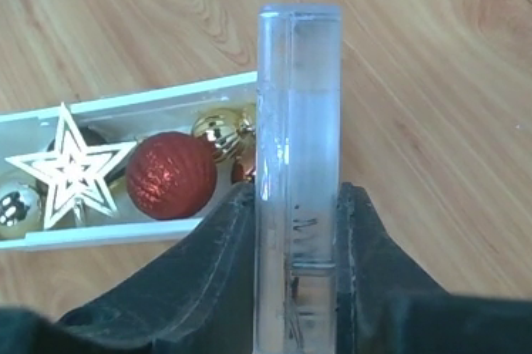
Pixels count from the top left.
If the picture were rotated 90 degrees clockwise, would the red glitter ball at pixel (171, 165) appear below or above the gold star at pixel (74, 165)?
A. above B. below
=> B
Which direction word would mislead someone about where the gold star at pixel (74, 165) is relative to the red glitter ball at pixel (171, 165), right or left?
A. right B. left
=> A
